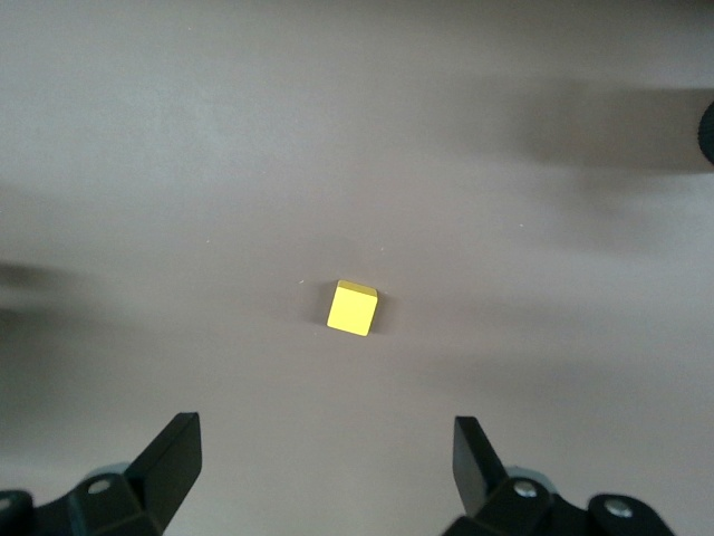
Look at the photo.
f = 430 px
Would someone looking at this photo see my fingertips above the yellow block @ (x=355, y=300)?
no
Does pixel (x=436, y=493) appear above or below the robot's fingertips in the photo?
below
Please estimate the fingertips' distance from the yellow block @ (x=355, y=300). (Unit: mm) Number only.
347
